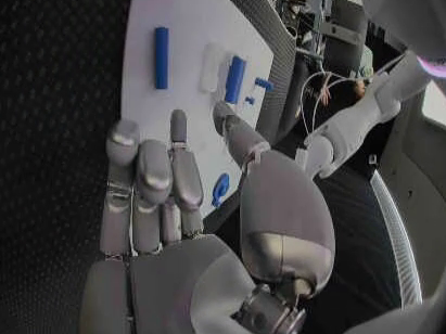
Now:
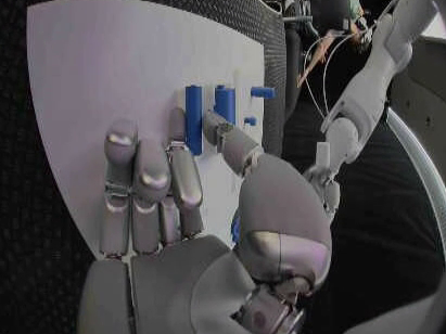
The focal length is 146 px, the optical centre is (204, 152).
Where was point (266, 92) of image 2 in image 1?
[268, 85]
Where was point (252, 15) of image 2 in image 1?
[270, 27]
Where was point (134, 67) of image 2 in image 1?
[192, 12]
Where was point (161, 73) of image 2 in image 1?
[205, 25]
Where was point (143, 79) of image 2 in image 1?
[195, 22]
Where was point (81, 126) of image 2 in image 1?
[155, 22]
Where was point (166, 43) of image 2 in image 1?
[213, 11]
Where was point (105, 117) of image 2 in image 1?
[169, 27]
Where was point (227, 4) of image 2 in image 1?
[254, 9]
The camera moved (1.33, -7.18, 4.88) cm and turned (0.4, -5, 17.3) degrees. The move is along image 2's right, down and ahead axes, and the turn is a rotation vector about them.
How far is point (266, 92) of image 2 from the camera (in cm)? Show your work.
In image 1: (268, 85)
Lens distortion: too large to triangulate
Estimated depth: about 22.0 cm
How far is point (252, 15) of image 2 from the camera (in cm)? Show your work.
In image 1: (270, 27)
Lens distortion: too large to triangulate
Estimated depth: about 23.5 cm
